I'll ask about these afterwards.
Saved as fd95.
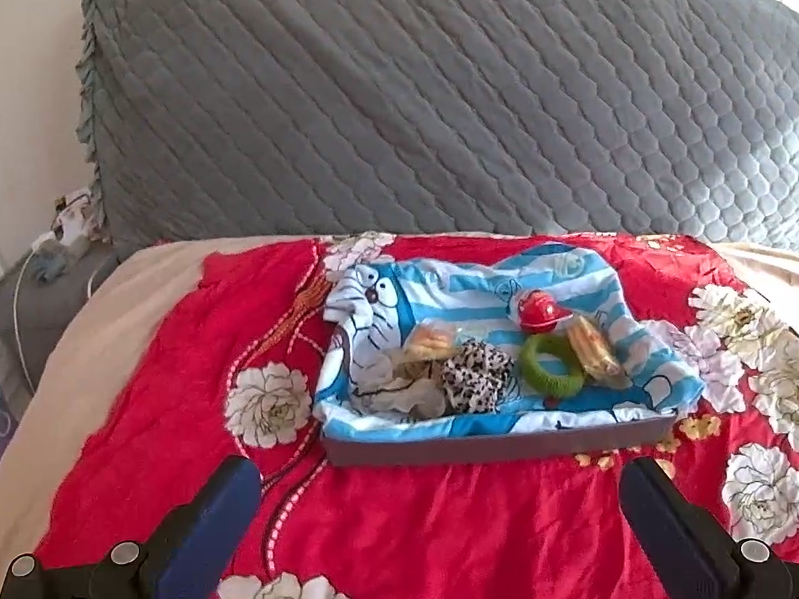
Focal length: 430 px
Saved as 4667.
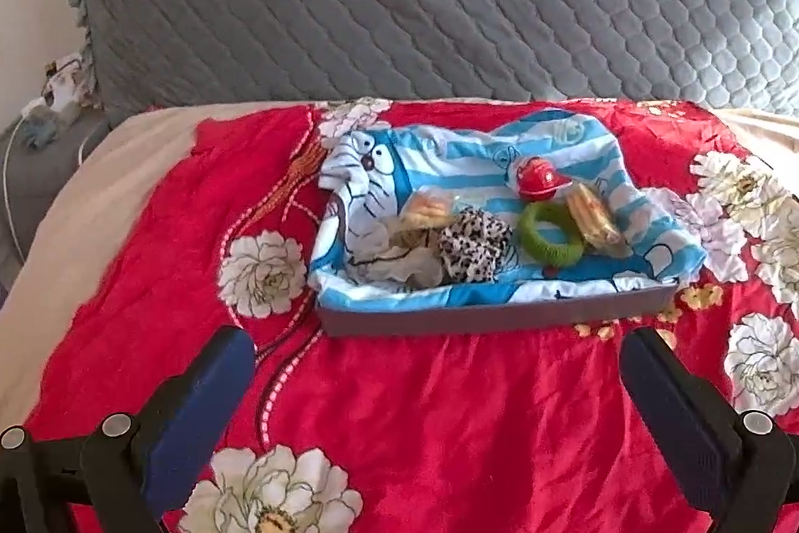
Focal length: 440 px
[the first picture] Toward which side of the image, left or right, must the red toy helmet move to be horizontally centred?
left
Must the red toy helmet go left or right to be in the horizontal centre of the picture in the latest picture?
left
